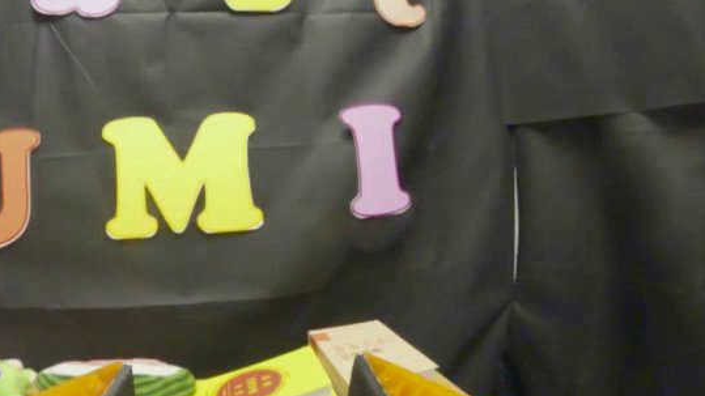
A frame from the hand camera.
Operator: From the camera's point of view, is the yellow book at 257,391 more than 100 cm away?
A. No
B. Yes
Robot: A. No
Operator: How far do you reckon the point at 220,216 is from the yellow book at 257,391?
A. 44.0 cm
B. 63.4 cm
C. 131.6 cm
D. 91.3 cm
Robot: A. 44.0 cm
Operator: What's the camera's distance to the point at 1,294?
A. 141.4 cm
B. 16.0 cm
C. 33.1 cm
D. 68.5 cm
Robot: D. 68.5 cm
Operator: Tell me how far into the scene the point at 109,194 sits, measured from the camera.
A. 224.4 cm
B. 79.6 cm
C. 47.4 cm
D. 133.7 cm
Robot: B. 79.6 cm
